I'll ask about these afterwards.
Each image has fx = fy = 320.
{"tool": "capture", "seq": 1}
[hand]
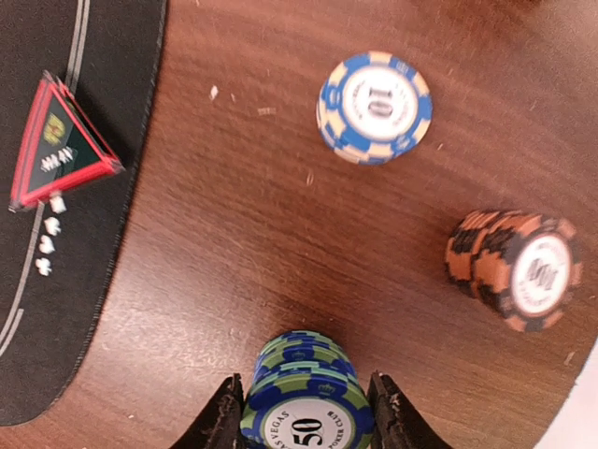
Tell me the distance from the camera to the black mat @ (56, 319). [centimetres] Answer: 12.0
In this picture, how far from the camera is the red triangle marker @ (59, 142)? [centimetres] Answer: 11.0
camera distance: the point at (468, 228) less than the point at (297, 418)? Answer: No.
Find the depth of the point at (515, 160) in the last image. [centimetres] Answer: 12.1
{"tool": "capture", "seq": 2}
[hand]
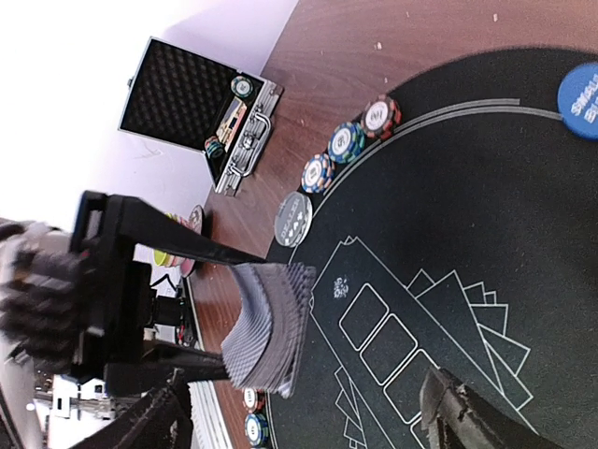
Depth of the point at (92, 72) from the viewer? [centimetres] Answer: 50.8
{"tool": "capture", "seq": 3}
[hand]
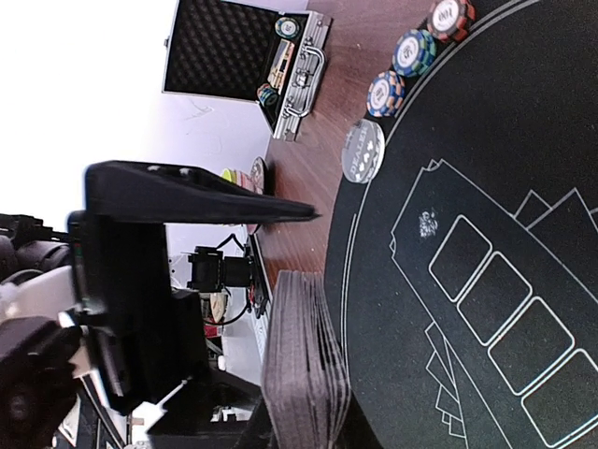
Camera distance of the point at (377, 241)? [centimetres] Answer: 26.2
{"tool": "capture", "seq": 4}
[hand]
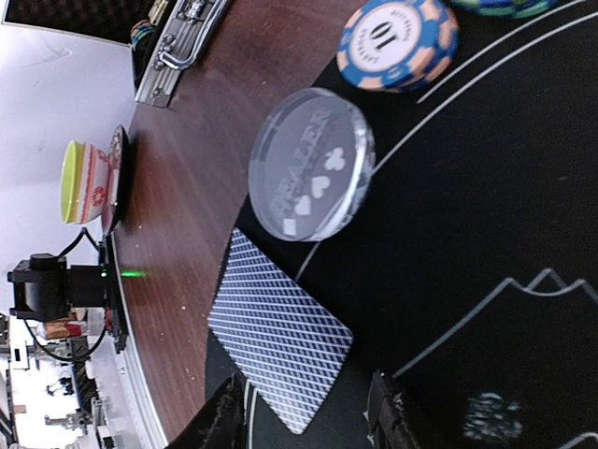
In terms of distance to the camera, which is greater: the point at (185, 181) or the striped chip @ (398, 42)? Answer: point at (185, 181)
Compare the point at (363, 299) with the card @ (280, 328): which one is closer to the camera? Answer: point at (363, 299)
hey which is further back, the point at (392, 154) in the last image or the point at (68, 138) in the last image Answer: point at (68, 138) in the last image
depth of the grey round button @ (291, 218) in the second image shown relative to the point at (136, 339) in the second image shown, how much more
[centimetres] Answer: 18.1
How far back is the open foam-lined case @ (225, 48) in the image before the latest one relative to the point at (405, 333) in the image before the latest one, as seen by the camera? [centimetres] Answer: 33.4
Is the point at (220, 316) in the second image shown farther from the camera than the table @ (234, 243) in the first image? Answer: Yes.
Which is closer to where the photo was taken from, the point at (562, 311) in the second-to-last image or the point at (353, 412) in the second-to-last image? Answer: point at (353, 412) in the second-to-last image
